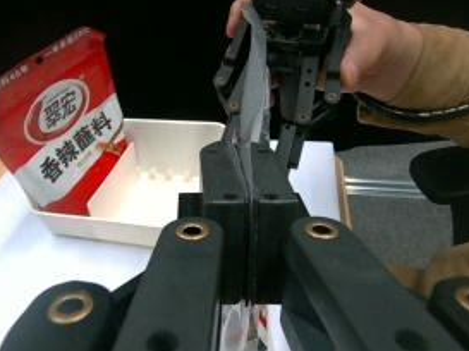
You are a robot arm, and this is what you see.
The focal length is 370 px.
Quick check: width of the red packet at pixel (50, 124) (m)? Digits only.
0.149
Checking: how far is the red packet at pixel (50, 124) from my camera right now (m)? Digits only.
0.400
